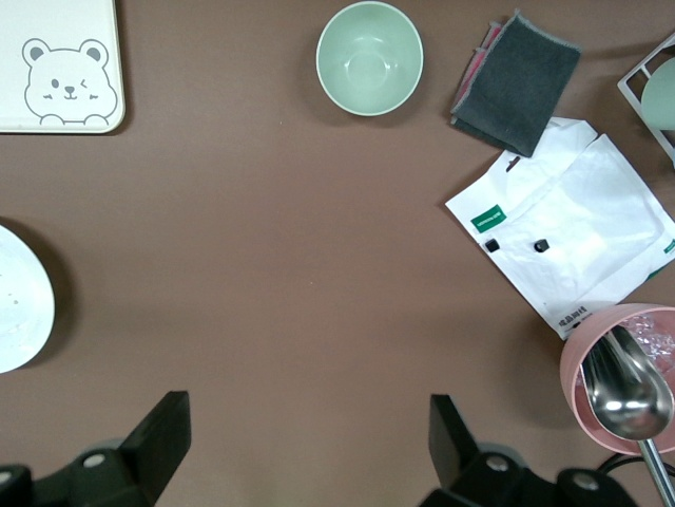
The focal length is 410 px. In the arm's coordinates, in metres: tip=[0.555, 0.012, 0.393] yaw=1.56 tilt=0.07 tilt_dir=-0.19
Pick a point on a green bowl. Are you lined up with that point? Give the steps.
Green bowl: at (369, 50)
Where the gripper would land: (332, 247)
Error right in the picture: about 0.047 m
Error up in the picture: about 0.243 m
Picture right, in the arm's axes = (cos(yaw), sin(yaw)) = (cos(1.56), sin(1.56)) = (0.011, 1.000)
Picture up, in the arm's axes = (-sin(yaw), cos(yaw)) = (-1.000, 0.011)
Move = error right * picture right + error up * picture up = 0.047 * (0.011, 1.000) + 0.243 * (-1.000, 0.011) = (-0.242, 0.050) m
New position = tip + move = (0.555, 0.012) + (-0.242, 0.050) = (0.313, 0.062) m
Length of the move = sqrt((-0.242)^2 + 0.050^2) = 0.247 m
Lined up (within 0.02 m)? 0.247 >= 0.02, so no
